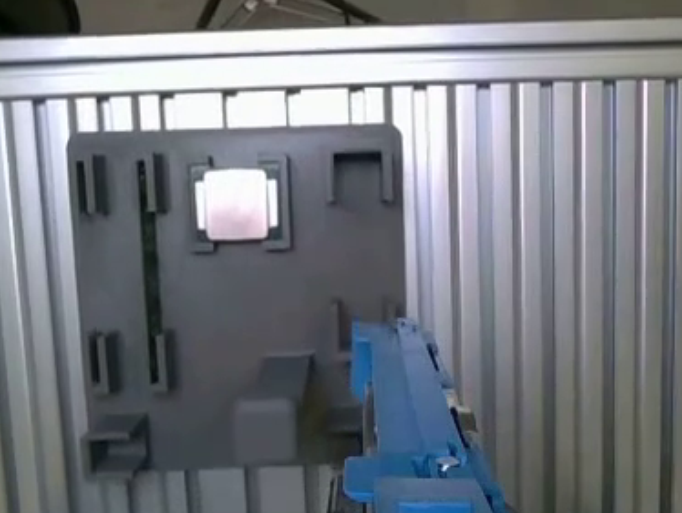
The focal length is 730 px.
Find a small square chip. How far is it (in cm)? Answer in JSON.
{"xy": [234, 201], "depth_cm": 43.8}
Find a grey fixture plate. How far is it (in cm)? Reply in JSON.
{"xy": [241, 305], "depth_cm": 45.6}
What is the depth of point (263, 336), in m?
0.458
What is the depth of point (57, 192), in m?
0.452
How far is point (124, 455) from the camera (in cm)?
44.5
